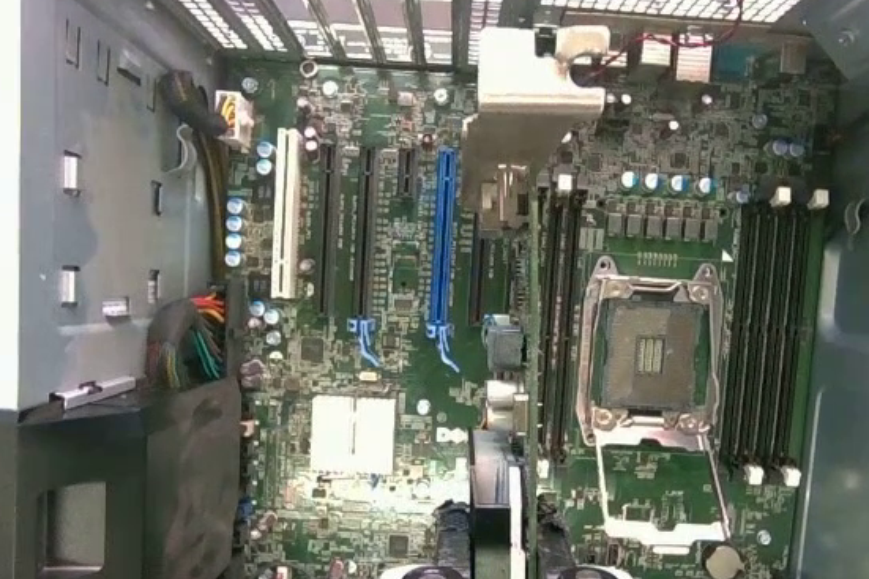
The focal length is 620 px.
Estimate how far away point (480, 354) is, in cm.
33.5
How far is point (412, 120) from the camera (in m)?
0.327
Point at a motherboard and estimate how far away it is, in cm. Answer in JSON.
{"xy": [382, 294], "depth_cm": 33.2}
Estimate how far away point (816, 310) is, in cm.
33.8
